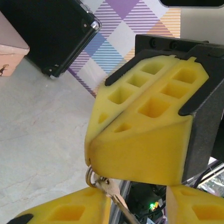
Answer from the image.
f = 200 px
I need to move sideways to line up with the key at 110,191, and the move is 12 mm to the left.
